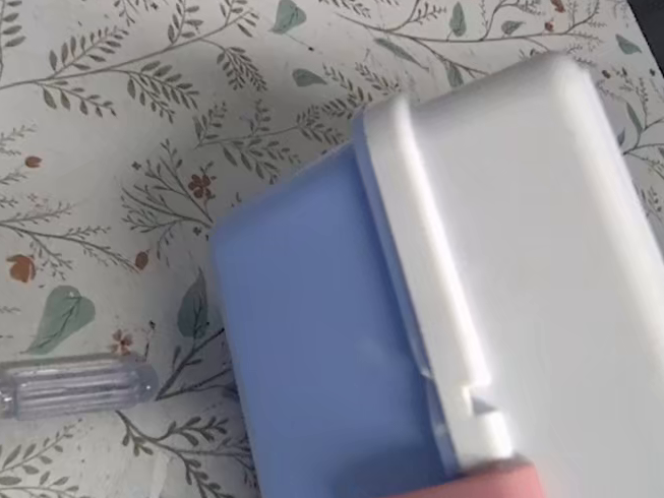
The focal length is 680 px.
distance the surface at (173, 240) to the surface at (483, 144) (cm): 17
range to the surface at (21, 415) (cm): 24
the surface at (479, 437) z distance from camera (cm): 18
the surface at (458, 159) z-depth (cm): 19
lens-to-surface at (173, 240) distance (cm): 31
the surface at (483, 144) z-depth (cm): 19
